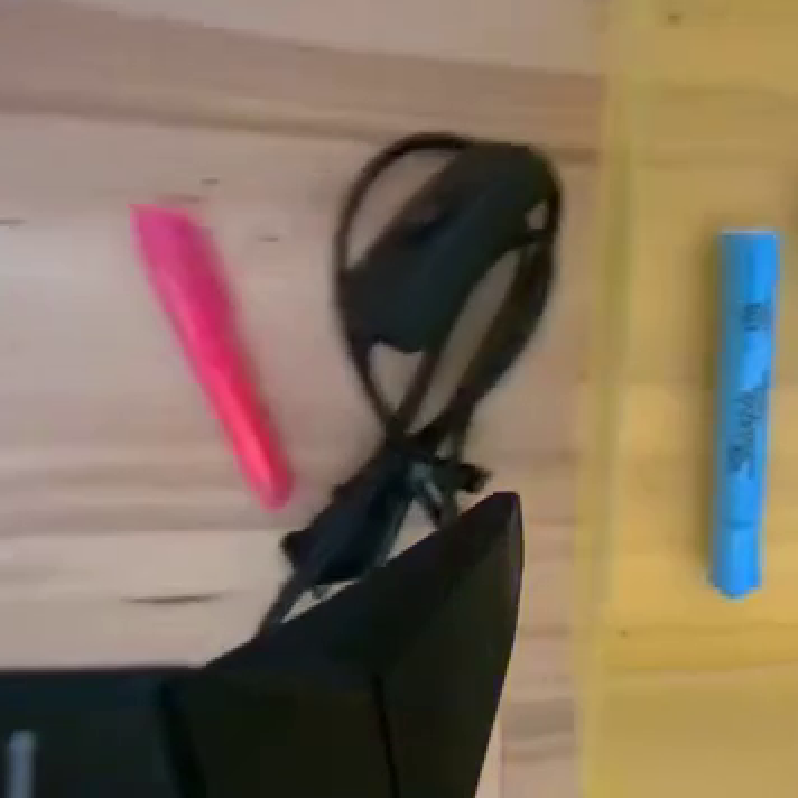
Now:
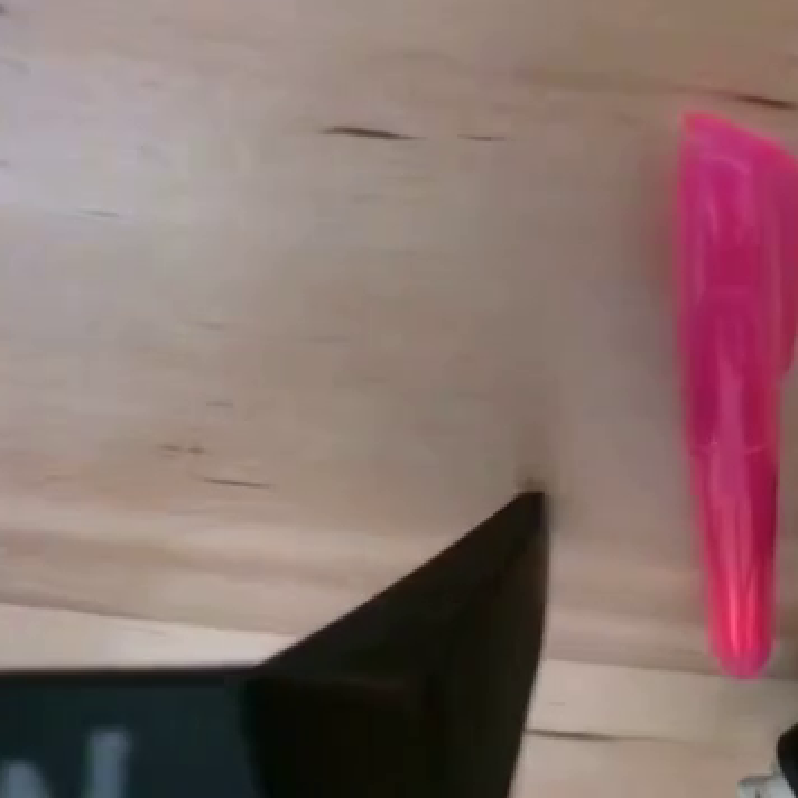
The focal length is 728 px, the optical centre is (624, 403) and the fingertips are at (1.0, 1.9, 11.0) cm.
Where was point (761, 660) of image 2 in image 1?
[284, 487]
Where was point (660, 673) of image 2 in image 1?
[237, 533]
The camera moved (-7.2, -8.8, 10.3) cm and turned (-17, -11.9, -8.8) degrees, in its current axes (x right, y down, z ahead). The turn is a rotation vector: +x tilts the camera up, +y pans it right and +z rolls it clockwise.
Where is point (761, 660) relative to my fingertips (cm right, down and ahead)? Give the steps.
In image 1: (284, 487)
Lens distortion: small
Without the rotation = (284, 487) rotated by (17, 11.9, 8.8) degrees = (458, 231)
Parallax in y = 231 − 660 = -429 px
Pixels from centre = 231 − 403 = -172 px
Depth = (focal length × move down − pixels from centre × move ahead) / parallax = (728 × (-8.8) − (-172) × 10.3) / (-429) = (-6406.4 − (-1771.6)) / (-429) = -4634.8 / (-429) = 10.8 cm
Right of the camera = (x − centre x) × depth / focal length = (761 − 624) × 10.8 / 728 = 2.0 cm
Down from the camera = (y − centre y) × depth / focal length = (660 − 403) × 10.8 / 728 = 3.8 cm
From the fingertips = (right, down, depth) − fingertips = (2.0, 3.8, 10.8) − (1.0, 1.9, 11.0) = (1.0, 1.9, -0.2) cm
Between the fingers? maybe
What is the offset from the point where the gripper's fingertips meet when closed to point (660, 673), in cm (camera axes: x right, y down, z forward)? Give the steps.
In image 1: (237, 533)
Lens distortion: small
Without the rotation = (237, 533) rotated by (17, 11.9, 8.8) degrees = (416, 269)
Parallax in y = 269 − 673 = -404 px
Pixels from centre = 269 − 403 = -134 px
Depth = (focal length × move down − pixels from centre × move ahead) / parallax = (728 × (-8.8) − (-134) × 10.3) / (-404) = (-6406.4 − (-1380.2)) / (-404) = -5026.2 / (-404) = 12.4 cm
Right of the camera = (x − centre x) × depth / focal length = (660 − 624) × 12.4 / 728 = 0.6 cm
Down from the camera = (y − centre y) × depth / focal length = (673 − 403) × 12.4 / 728 = 4.6 cm
From the fingertips = (right, down, depth) − fingertips = (0.6, 4.6, 12.4) − (1.0, 1.9, 11.0) = (-0.4, 2.7, 1.4) cm
Between the fingers? no
